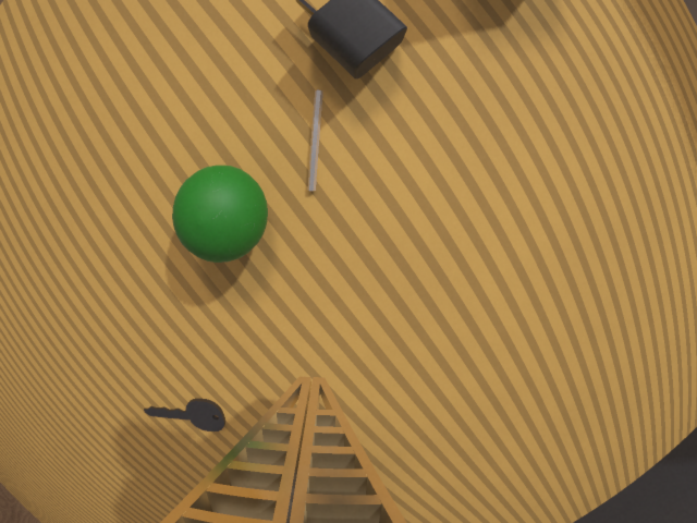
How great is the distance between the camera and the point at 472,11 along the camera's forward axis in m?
0.12

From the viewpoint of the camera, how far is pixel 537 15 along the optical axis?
0.12 m

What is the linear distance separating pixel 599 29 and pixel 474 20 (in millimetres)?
73

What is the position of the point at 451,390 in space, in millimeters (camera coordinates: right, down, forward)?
(55, 69, 174)

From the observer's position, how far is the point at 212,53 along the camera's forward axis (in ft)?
0.43

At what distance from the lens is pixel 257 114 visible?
13.8 cm

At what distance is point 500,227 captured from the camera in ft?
0.49

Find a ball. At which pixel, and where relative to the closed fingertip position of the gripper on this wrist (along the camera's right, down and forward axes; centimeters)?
(220, 214), offset (-3.0, -6.1, -1.3)

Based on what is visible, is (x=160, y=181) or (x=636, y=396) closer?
(x=160, y=181)

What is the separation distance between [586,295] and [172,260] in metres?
0.21

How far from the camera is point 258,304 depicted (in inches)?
6.37

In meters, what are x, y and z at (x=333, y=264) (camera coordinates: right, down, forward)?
(-0.007, 0.001, 0.156)

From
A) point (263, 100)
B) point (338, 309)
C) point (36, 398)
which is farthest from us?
point (36, 398)

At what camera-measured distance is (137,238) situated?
154 millimetres

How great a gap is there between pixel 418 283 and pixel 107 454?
0.874 feet

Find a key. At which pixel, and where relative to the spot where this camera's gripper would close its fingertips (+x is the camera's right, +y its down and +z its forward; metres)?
(195,414), offset (-0.076, 0.045, 0.053)

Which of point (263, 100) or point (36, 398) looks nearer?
point (263, 100)

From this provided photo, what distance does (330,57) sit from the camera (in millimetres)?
131

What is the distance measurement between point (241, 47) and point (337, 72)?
0.04 meters

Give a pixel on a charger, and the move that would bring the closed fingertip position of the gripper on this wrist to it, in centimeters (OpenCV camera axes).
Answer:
(355, 32), offset (1.6, -12.6, -2.0)
